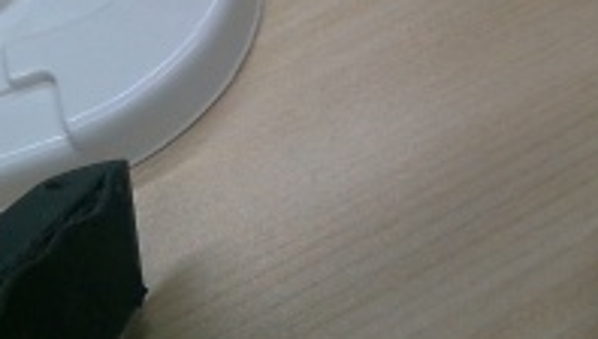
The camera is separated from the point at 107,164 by 0.090 m.
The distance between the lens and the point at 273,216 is 0.111 m.
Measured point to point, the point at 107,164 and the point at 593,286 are 0.075 m apart.
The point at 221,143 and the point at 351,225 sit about 0.028 m from each other.
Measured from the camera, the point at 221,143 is 0.118 m away.
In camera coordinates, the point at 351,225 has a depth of 0.109 m.
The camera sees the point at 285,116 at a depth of 0.119 m.
